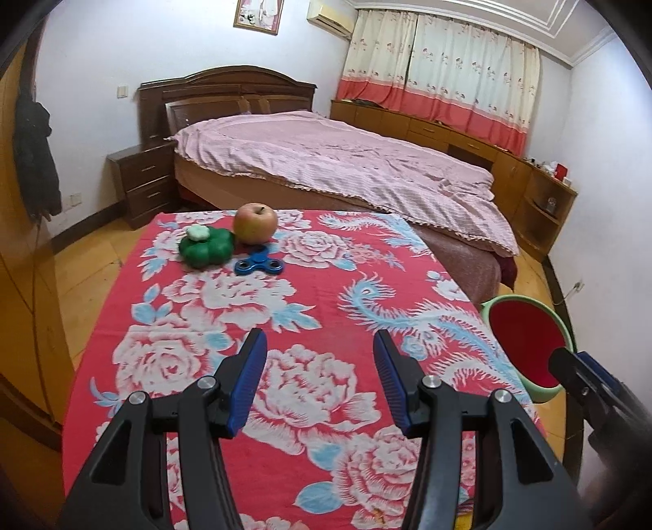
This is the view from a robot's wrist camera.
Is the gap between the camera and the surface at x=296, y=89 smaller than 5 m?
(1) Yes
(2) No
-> (1) Yes
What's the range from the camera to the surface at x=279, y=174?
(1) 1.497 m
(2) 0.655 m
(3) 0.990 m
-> (3) 0.990 m
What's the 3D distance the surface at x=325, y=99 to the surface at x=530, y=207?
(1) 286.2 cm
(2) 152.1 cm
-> (1) 286.2 cm
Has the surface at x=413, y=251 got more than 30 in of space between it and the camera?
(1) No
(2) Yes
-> (1) No
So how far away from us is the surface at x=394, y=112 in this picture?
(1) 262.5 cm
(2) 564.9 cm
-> (1) 262.5 cm
